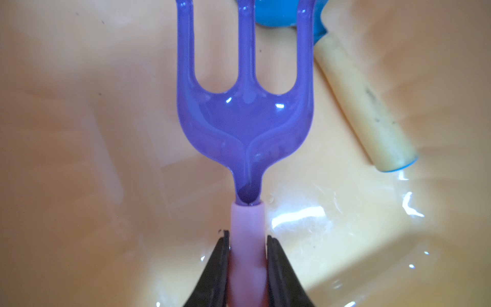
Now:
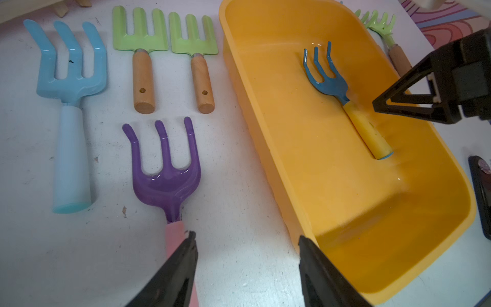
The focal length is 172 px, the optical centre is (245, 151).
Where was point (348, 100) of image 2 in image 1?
[325, 31]
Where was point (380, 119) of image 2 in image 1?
[398, 76]
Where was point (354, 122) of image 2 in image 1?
[332, 90]
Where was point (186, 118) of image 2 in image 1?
out of view
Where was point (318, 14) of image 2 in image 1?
out of view
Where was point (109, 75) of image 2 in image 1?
out of view
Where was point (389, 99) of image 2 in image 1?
moved
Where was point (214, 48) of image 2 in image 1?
out of view
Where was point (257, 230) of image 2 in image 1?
out of view
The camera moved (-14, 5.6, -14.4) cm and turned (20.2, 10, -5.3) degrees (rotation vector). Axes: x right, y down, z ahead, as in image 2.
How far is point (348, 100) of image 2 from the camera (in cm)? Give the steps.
In image 1: (325, 31)
Lens distortion: small, but non-square pixels can throw off triangulation
Estimated depth ≈ 29.7 cm
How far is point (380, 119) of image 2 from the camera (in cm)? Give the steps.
In image 1: (398, 76)
Lens distortion: small
With the camera's turn undone = (398, 76) rotated by (-20.2, -10, 5.3) degrees = (346, 156)
Disparity in y = 156 − 119 = 37 px
Pixels from centre = 156 − 151 = 5 px
Depth = (focal length × move down − pixels from centre × move ahead) ÷ disparity = (172 × 5.6 − 5 × (-14.4)) ÷ 37 = (963.2 − (-72)) ÷ 37 = 1035.2 ÷ 37 = 28.0 cm
